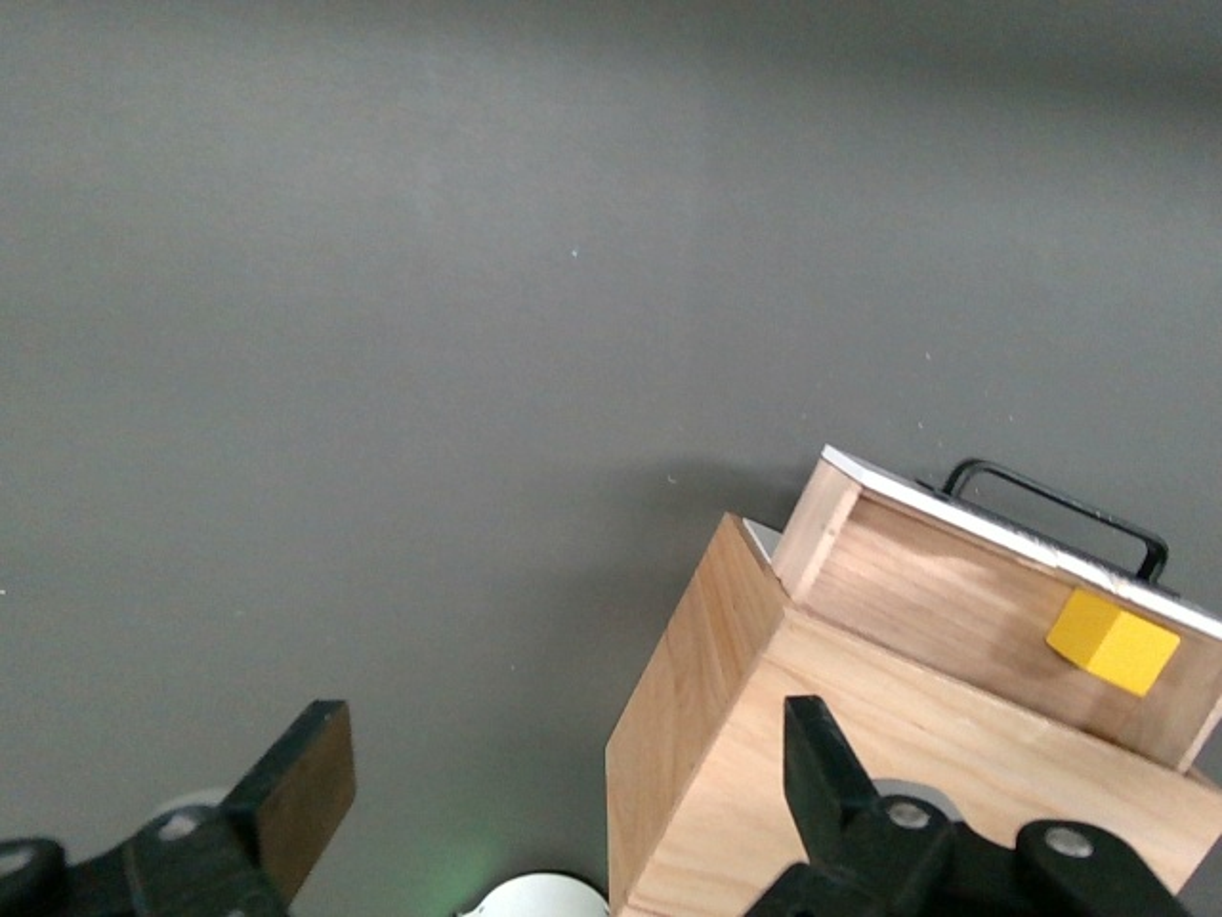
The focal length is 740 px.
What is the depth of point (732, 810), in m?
0.47
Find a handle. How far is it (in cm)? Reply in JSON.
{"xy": [974, 467], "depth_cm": 48.1}
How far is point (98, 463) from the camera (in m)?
0.61
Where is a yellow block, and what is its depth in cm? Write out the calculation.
Location: (1127, 650)
Opposite edges: (1095, 675), (1127, 610)
Apparent size = √((1127 - 1095)² + (675 - 610)²) = 72 px
Real size ≈ 5.0 cm
Depth = focal length × real size / apparent size = 740 × 5.0 / 72 = 51.4 cm
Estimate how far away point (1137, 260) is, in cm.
61.1
